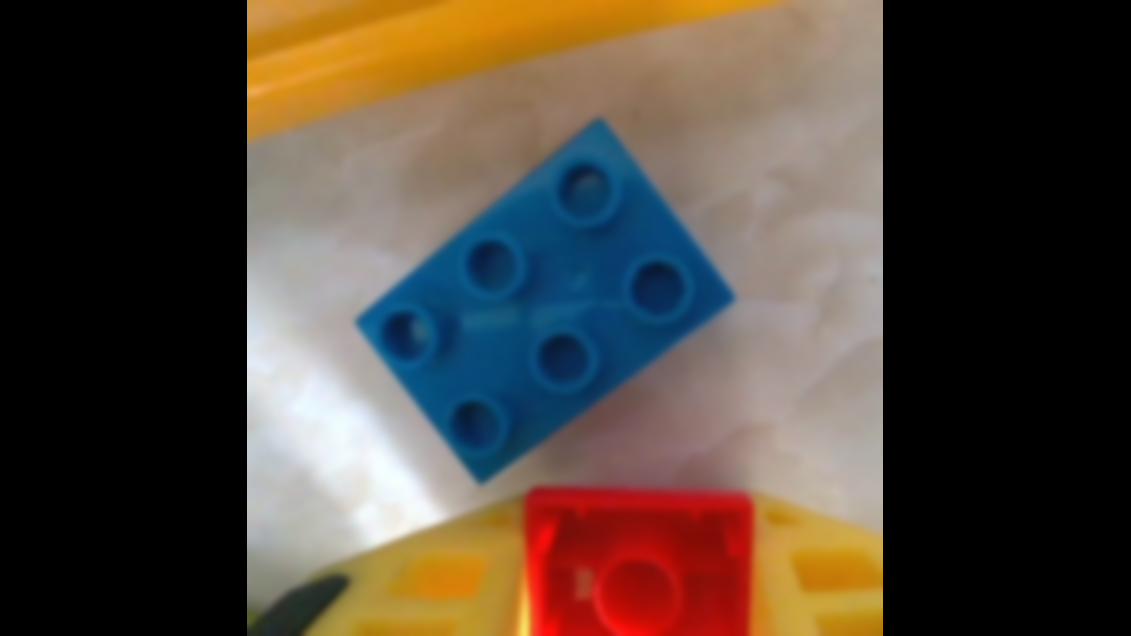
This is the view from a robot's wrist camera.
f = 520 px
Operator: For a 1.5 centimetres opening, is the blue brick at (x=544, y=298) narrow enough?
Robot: No
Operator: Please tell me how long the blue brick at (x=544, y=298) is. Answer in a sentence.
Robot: Physically, the blue brick at (x=544, y=298) is about 4.6 centimetres in length.
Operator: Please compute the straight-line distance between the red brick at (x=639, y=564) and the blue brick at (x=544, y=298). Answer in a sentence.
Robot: The 3D distance between the red brick at (x=639, y=564) and the blue brick at (x=544, y=298) comes to 4.0 centimetres.
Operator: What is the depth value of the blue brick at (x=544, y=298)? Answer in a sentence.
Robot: The depth at the blue brick at (x=544, y=298) is 7.4 centimetres.
